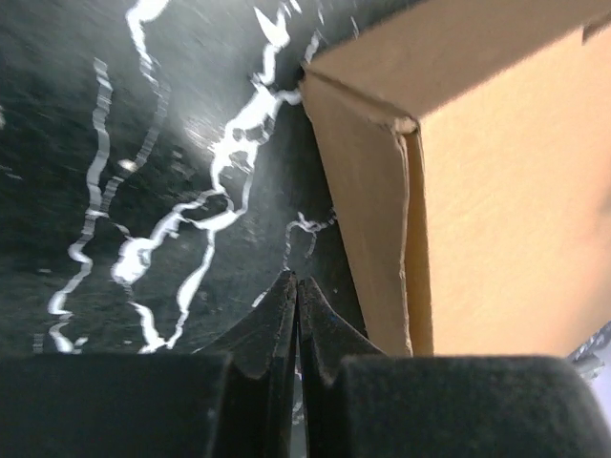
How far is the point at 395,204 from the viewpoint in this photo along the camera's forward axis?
0.416ft

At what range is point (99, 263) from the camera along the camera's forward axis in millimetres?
146

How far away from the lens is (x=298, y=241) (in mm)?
190

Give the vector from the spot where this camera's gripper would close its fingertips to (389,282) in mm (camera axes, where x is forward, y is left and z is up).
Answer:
(14, -37, -2)

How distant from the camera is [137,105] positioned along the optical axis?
126mm

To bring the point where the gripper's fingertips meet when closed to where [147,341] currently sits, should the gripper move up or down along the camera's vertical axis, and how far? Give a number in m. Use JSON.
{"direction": "down", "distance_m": 0.029}

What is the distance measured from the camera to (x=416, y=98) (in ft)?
0.36

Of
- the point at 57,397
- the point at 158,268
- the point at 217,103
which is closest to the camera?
the point at 57,397

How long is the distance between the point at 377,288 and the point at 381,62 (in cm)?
9.4

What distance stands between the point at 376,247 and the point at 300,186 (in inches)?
1.63

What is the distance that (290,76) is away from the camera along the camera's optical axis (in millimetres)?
146

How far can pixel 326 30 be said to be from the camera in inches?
5.68

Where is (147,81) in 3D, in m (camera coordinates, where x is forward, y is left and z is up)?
(0.124, 0.047, 0.044)

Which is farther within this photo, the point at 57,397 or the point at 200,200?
the point at 200,200

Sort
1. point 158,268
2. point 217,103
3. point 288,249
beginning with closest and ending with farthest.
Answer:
point 217,103
point 158,268
point 288,249

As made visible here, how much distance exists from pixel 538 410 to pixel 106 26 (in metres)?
0.13

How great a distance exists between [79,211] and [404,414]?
0.13m

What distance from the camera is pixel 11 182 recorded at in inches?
4.68

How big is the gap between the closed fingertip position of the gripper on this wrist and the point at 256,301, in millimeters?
54

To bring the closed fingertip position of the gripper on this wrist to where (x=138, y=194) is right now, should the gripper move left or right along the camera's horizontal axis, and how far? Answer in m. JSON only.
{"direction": "left", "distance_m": 0.054}

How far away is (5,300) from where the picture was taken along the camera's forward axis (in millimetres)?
135

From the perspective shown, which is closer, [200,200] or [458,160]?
[458,160]

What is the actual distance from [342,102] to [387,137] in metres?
0.02

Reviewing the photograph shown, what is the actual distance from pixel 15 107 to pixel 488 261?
16.3 cm

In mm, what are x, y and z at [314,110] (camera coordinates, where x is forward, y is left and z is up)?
(150, -3, 43)

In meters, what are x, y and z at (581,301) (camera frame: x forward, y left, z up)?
(0.251, -0.170, -0.045)

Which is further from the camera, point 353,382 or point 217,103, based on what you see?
point 217,103
